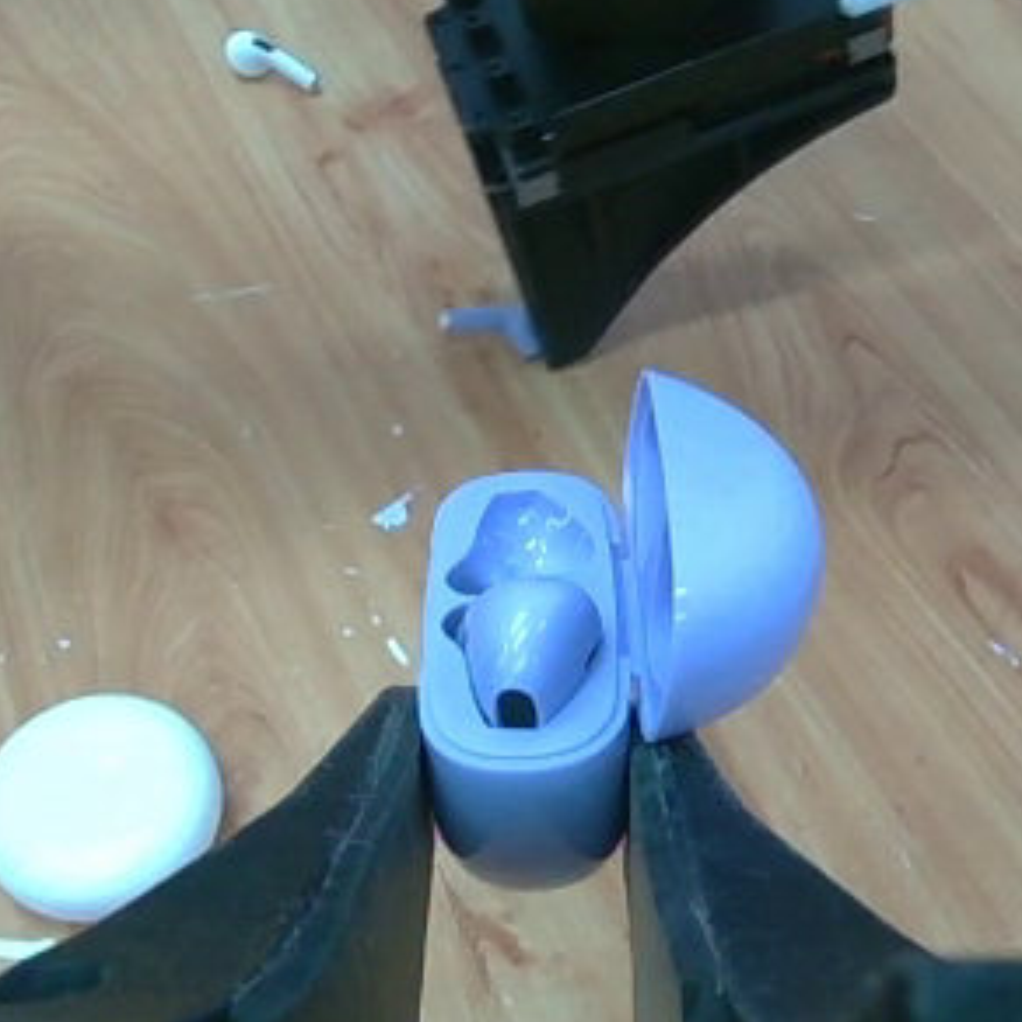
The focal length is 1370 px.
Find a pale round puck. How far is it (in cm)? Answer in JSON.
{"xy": [99, 803], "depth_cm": 27.8}
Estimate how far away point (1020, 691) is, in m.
0.34
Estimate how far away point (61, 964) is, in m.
0.08
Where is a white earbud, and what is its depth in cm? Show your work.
Pixel: (526, 631)
Edge pixels: (512, 579), (557, 712)
Span in pixels = sqrt((557 - 512)^2 + (712 - 579)^2) = 140 px
Actual span: about 1.4 cm
Distance from the camera = focal length * actual span / span in pixels = 1370 * 1.4 / 140 = 13.7 cm
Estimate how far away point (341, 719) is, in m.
0.32
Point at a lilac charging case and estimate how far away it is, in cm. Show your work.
Pixel: (708, 575)
Edge pixels: (430, 779), (761, 427)
Span in pixels = sqrt((761 - 430)^2 + (779 - 427)^2) = 483 px
Actual span: about 4.6 cm
Distance from the camera = focal length * actual span / span in pixels = 1370 * 4.6 / 483 = 13.0 cm
